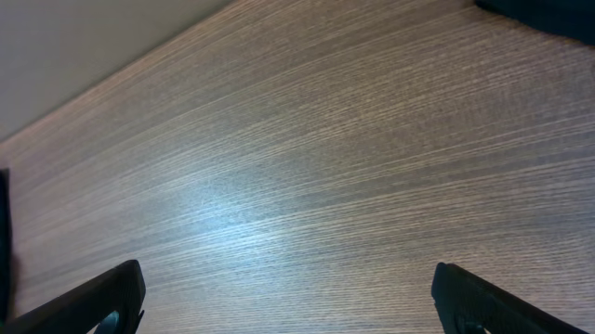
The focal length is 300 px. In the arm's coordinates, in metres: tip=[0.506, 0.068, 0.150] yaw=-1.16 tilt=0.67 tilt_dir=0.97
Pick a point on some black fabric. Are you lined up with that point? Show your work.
Black fabric: at (562, 18)
Spot straight below the gripper: (372, 233)
Error right in the image ~ 0.128 m
Error up in the image ~ 0.145 m
Image right, in the arm's axes = (cos(yaw), sin(yaw)) = (cos(-1.16), sin(-1.16)) = (0.399, -0.917)
Image up, in the arm's axes = (-sin(yaw), cos(yaw)) = (0.917, 0.399)
Move = error right * image right + error up * image up = 0.128 * (0.399, -0.917) + 0.145 * (0.917, 0.399) = (0.184, -0.060) m
Goal = tip + move = (0.506, 0.068) + (0.184, -0.060) = (0.690, 0.008) m
Length of the move = sqrt(0.184**2 + (-0.060)**2) = 0.194 m
Lined up (within 0.02 m)? 0.194 >= 0.02, so no
